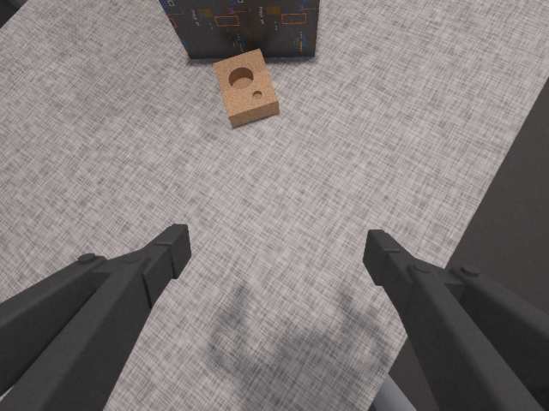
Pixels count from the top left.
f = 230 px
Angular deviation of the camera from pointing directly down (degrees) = 13
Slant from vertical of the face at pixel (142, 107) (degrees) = 90
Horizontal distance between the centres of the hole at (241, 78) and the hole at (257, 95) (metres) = 0.03
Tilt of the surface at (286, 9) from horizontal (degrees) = 90
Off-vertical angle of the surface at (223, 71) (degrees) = 90
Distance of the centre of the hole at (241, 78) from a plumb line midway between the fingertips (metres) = 0.19
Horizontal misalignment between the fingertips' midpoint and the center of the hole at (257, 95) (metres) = 0.16
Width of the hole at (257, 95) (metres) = 0.01
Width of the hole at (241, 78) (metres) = 0.03
